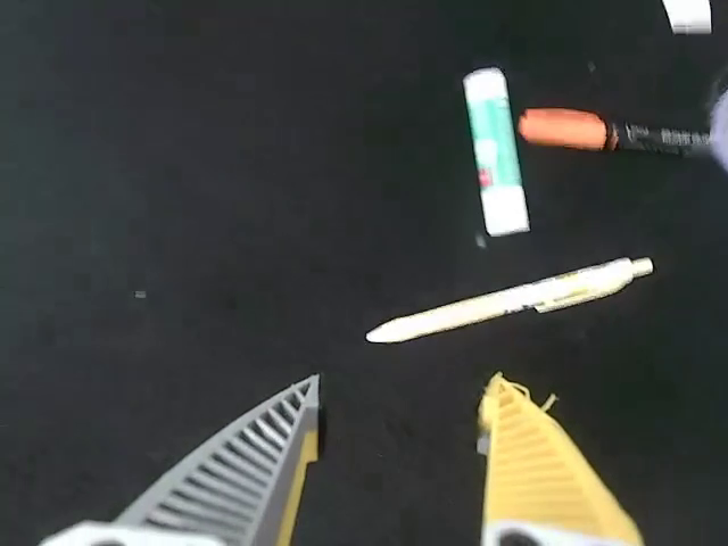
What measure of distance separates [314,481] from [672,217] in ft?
0.758

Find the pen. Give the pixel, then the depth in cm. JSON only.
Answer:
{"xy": [512, 302], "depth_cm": 26.9}

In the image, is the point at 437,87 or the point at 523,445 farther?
the point at 437,87

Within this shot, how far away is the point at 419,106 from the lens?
0.888 ft

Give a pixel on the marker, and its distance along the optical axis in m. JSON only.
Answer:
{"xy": [603, 133], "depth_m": 0.261}

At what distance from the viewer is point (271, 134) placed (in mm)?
278

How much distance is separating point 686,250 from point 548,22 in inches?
5.32

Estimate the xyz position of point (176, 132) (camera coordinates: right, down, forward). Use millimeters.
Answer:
(-96, -75, 282)

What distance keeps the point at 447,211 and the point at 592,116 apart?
0.279ft

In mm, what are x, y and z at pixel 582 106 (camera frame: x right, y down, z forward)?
(117, -83, 263)

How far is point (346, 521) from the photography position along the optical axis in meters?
0.280

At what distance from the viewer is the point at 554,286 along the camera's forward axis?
0.266 m

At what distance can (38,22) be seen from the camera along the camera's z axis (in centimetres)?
28.7

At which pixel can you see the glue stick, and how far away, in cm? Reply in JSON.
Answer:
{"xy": [496, 151], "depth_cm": 26.5}

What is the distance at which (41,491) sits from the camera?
0.296 m

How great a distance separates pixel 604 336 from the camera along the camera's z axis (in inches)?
10.46

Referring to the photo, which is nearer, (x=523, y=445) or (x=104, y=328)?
(x=523, y=445)

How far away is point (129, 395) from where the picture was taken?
0.289 m

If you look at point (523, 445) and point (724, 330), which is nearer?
point (523, 445)

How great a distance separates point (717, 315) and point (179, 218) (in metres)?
0.284
